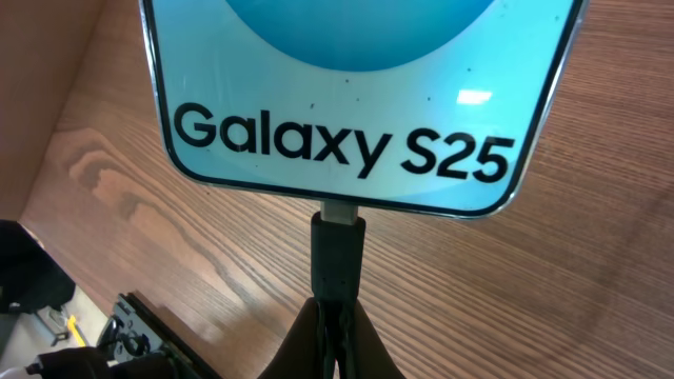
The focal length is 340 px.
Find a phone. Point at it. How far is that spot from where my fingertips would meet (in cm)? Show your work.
Where the fingertips would meet: pixel (332, 314), depth ~ 9.5 cm
Phone: pixel (369, 103), depth ~ 6.1 cm
Forward = object depth - fingertip depth = 6.1 - 9.5 = -3.4 cm
Right of the fingertips ~ 0.7 cm
Down from the fingertips ~ -5.0 cm
Distance = sqrt(forward**2 + right**2 + down**2) = sqrt((-3.4)**2 + 0.7**2 + (-5.0)**2) = 6.1 cm
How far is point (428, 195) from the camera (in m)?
0.067
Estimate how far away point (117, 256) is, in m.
0.516
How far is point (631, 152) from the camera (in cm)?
26.0
